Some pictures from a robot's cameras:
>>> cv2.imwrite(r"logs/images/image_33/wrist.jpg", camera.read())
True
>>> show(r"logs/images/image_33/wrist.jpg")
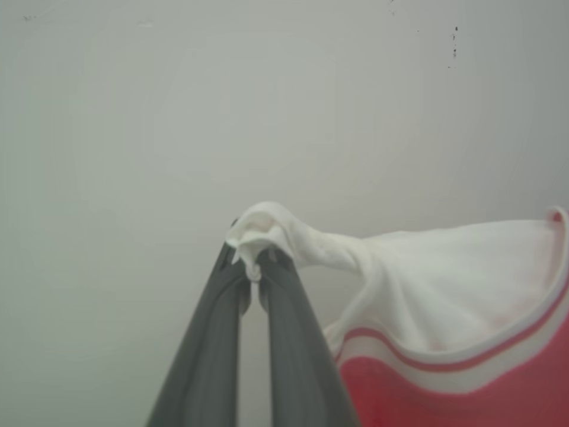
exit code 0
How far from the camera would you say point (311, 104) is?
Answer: 37.2 centimetres.
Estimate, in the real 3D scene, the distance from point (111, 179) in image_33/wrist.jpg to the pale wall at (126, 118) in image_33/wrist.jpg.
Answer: 7.5 centimetres.
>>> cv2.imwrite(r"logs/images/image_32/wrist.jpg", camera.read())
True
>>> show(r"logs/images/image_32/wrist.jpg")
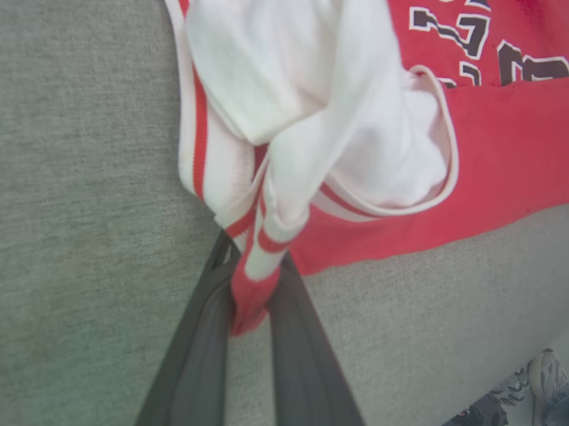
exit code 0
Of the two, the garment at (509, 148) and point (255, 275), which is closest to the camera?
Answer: Point (255, 275).
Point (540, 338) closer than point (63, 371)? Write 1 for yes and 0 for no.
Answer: 0
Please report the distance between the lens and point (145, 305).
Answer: 10.4 centimetres.
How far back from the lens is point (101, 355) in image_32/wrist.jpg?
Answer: 9.8 centimetres.
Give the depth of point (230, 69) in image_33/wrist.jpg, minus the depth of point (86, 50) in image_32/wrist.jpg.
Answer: 24.9 centimetres.
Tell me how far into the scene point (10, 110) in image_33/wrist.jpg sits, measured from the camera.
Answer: 30.5 centimetres.
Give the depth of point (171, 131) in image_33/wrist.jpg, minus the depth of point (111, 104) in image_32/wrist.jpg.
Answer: 24.3 centimetres.
